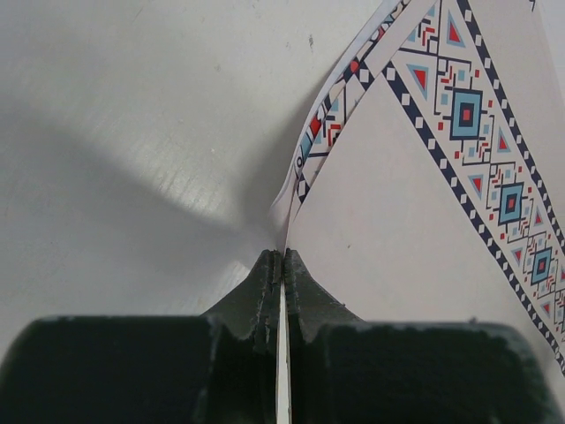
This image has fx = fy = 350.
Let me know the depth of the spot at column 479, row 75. About 238 mm.
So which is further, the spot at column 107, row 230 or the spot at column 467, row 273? The spot at column 467, row 273.
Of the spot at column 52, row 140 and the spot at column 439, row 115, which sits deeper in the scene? The spot at column 439, row 115.
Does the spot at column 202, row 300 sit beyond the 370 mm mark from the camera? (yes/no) No.
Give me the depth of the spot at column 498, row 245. About 286 mm.
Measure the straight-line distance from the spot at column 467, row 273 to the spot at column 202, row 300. About 216 mm.
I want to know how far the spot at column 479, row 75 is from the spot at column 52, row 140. About 258 mm.
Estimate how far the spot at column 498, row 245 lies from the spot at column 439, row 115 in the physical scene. About 133 mm.
